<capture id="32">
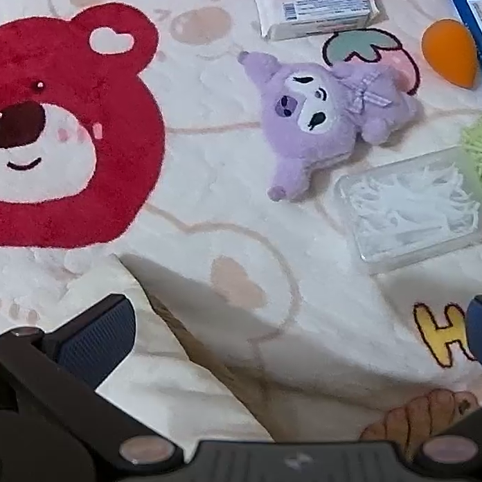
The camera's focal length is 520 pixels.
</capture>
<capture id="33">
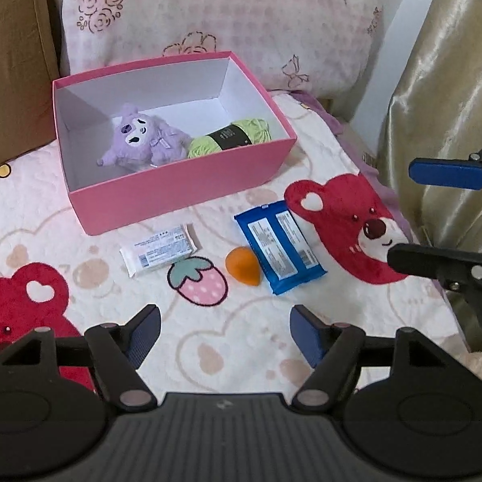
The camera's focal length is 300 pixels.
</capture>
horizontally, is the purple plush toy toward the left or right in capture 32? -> right
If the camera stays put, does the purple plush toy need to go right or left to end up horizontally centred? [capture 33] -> right
